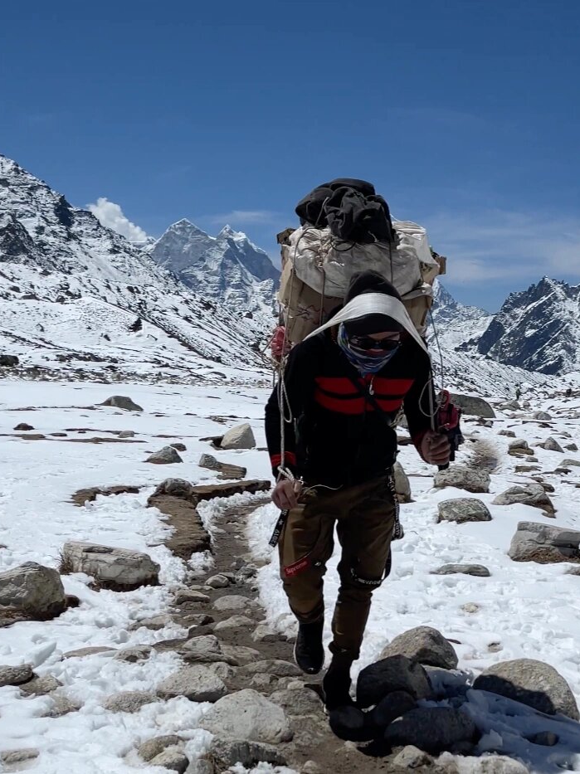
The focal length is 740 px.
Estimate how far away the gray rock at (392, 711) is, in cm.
543.0
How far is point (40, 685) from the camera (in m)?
5.703
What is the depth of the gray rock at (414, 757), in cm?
492.2
